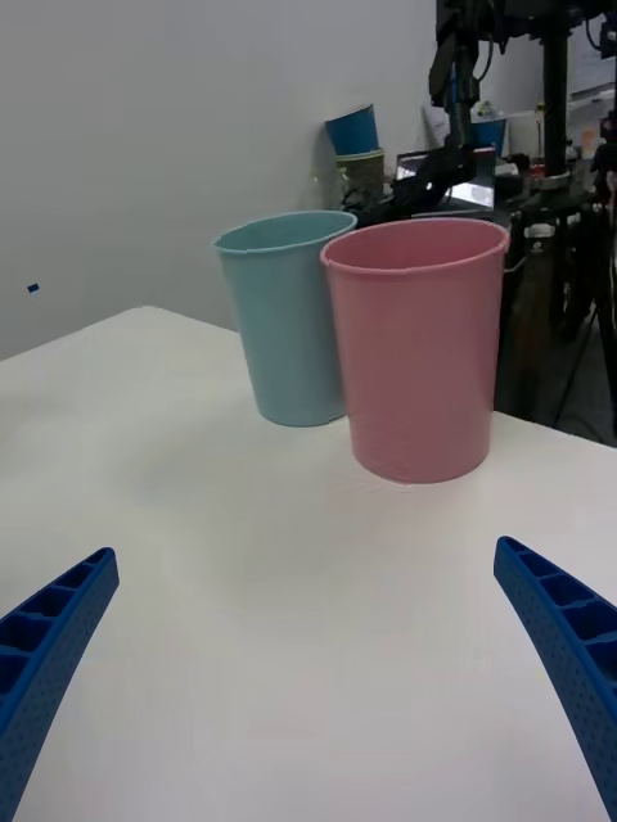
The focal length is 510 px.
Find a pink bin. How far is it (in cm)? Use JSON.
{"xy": [411, 361], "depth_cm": 42.9}
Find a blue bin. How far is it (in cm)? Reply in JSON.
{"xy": [287, 315], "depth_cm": 54.5}
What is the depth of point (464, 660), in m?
0.347
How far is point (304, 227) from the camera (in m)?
0.632
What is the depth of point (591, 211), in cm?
79.8
